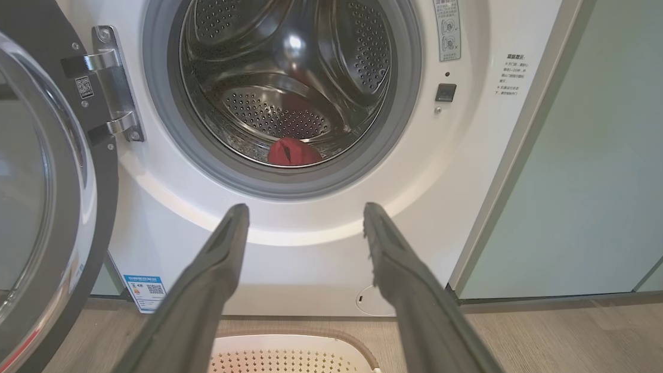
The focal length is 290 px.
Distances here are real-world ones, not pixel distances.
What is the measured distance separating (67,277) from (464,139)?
17.02 inches

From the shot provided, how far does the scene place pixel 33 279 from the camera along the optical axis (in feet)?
0.743

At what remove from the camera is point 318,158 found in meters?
0.412

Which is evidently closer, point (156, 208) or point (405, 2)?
point (405, 2)

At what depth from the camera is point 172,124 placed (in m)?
0.364

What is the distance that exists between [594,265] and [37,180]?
84.2 centimetres

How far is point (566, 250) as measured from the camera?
534mm

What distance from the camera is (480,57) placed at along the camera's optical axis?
33.1 centimetres

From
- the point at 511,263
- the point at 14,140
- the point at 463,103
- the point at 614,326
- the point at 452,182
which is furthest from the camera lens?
the point at 614,326

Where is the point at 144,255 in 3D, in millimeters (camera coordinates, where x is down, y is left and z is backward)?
(116, 313, -476)

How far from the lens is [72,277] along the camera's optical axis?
0.226 metres

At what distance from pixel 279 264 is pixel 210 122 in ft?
0.846

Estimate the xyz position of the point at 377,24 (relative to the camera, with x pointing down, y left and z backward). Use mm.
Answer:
(-176, -50, -316)

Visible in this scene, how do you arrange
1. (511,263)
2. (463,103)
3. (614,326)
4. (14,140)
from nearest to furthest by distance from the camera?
(14,140)
(463,103)
(511,263)
(614,326)

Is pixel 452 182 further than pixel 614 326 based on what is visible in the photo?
No

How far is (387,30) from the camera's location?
0.318m

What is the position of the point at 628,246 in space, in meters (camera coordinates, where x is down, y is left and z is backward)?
(0.112, -0.545, -0.548)

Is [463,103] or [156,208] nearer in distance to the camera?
[463,103]

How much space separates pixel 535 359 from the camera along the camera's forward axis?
58.4 centimetres

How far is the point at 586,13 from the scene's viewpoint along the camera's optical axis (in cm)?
31.3

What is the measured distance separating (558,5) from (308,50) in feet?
0.869

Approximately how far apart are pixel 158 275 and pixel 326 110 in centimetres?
41.4

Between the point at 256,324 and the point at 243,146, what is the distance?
1.276 ft
